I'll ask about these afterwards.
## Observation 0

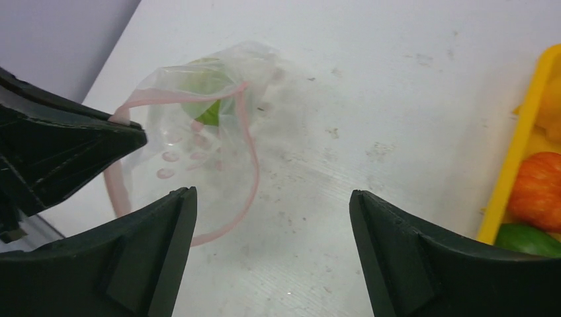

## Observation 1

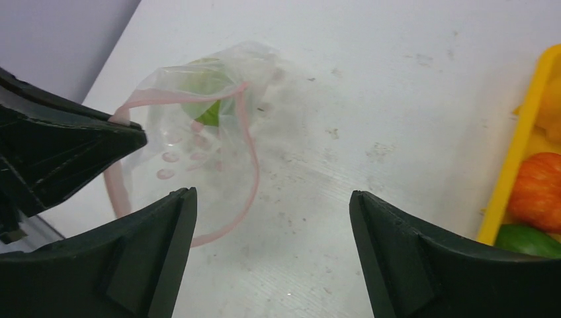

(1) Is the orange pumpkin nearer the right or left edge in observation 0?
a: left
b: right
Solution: b
